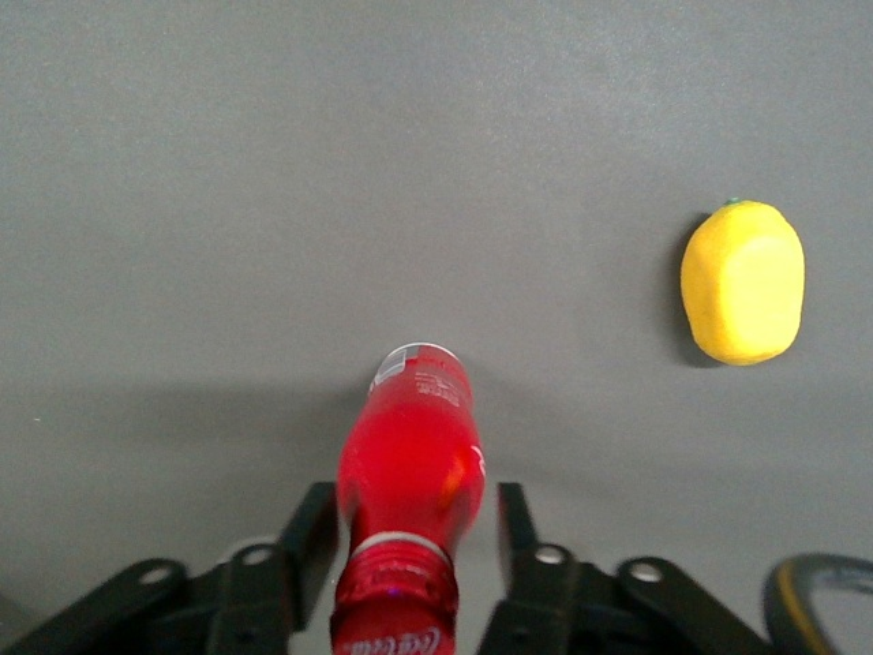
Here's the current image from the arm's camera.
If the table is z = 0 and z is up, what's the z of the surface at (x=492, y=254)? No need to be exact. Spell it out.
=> zero millimetres
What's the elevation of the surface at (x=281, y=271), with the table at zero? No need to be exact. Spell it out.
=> zero millimetres
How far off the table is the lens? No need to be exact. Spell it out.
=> two hundred seventy-nine millimetres
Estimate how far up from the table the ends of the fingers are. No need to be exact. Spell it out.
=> one hundred thirty-five millimetres
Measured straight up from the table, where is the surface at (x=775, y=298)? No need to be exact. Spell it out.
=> thirty-eight millimetres
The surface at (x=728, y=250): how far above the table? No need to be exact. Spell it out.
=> thirty-four millimetres
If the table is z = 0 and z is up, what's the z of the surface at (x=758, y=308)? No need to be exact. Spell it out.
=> thirty-eight millimetres
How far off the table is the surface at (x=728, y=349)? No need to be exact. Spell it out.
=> thirty-one millimetres
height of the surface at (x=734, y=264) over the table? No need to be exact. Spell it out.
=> thirty-eight millimetres
